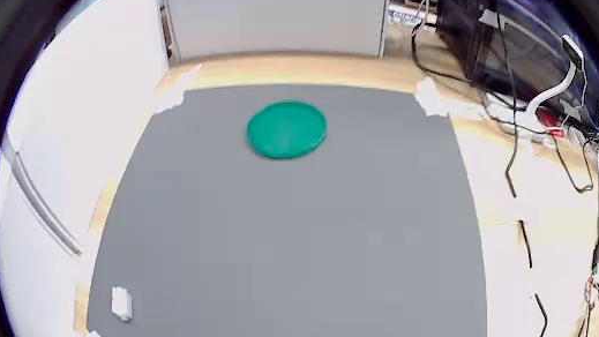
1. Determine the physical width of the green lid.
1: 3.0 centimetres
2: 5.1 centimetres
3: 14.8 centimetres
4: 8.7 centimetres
4
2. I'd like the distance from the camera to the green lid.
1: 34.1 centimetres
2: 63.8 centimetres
1
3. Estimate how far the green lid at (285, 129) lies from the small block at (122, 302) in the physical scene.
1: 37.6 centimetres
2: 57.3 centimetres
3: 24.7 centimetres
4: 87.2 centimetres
3
